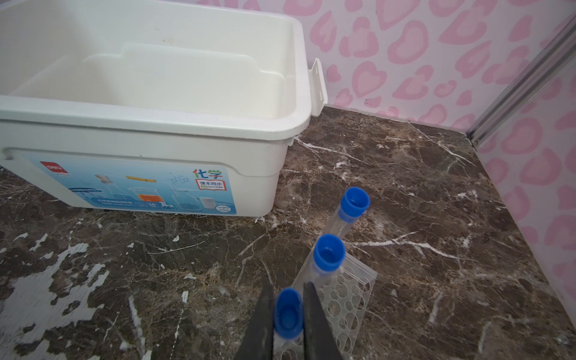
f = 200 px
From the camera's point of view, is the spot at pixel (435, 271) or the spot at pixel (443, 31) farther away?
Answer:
The spot at pixel (443, 31)
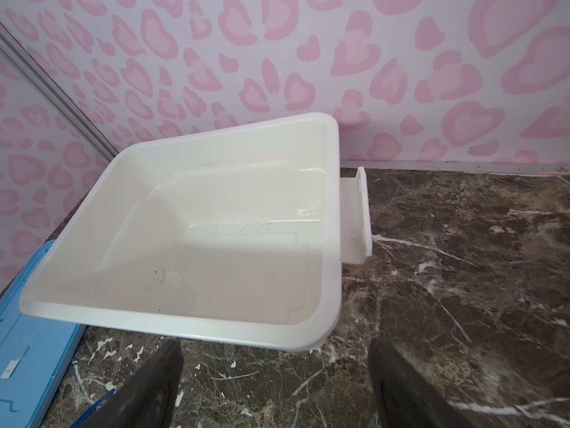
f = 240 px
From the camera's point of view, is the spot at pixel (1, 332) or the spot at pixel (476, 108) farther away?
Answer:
The spot at pixel (1, 332)
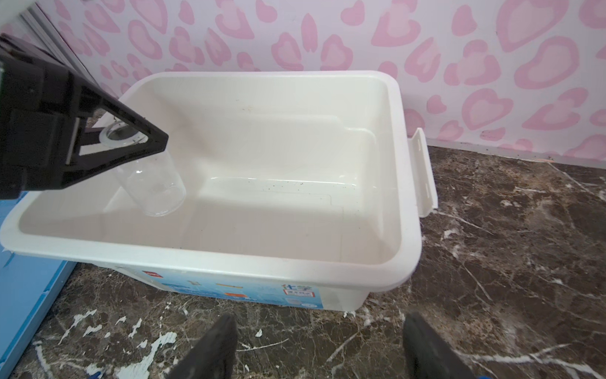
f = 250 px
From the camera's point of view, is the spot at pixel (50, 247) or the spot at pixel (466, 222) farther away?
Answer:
The spot at pixel (466, 222)
